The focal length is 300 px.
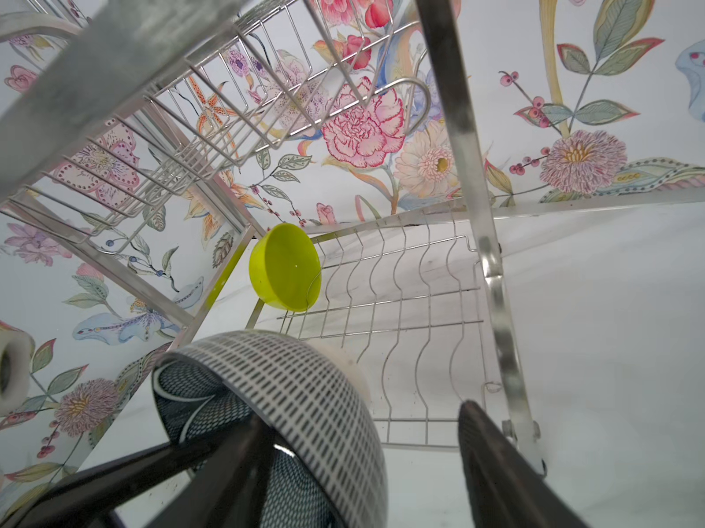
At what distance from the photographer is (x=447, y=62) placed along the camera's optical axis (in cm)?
11.0

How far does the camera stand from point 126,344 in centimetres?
62.6

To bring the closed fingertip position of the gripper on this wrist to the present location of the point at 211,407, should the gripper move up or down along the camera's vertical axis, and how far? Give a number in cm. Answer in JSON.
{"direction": "down", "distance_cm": 2.2}

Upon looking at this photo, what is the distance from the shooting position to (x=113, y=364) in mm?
609

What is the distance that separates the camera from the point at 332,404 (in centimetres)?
10.0

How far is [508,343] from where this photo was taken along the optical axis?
16.5 cm

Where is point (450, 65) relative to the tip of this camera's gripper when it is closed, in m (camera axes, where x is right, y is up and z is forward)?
(0.036, 0.119, 0.014)

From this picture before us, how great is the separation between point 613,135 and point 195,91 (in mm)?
657

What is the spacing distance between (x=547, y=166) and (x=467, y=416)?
0.419 m

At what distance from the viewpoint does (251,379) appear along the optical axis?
0.091 metres

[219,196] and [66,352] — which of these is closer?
[66,352]

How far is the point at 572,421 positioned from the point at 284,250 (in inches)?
13.86

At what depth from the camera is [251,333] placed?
0.384ft

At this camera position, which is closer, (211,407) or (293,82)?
(211,407)

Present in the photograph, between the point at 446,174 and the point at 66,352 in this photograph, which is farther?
the point at 66,352

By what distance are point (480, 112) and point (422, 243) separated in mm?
189

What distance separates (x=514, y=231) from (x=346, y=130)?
297 millimetres

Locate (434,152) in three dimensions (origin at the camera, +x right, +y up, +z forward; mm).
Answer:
(127, 163, 447)

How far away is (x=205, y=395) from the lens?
153mm

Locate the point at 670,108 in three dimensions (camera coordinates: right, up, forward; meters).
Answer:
(0.347, 0.159, 0.301)

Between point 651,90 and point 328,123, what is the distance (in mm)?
410

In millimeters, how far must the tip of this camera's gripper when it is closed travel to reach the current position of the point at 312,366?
24

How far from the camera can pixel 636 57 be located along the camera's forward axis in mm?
284

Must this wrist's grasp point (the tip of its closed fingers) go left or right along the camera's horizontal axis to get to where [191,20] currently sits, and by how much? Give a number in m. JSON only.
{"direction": "left", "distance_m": 0.032}

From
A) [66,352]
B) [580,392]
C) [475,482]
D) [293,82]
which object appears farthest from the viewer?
[66,352]

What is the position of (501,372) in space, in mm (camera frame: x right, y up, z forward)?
(85, -58, 168)

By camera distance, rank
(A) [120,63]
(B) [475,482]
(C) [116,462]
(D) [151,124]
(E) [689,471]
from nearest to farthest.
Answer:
(A) [120,63]
(B) [475,482]
(C) [116,462]
(E) [689,471]
(D) [151,124]
